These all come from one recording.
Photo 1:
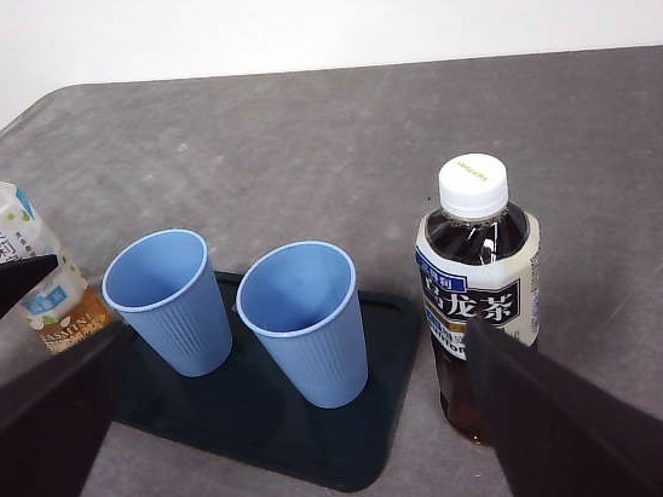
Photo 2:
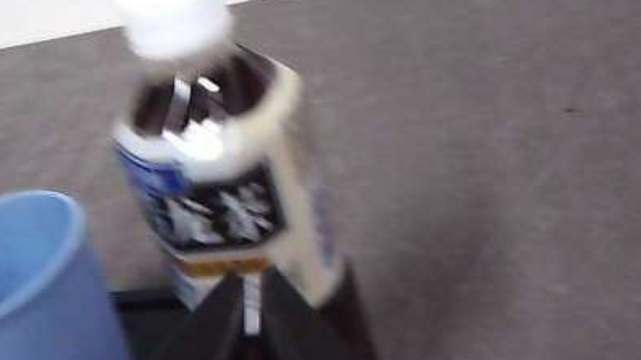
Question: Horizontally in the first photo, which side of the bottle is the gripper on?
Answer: left

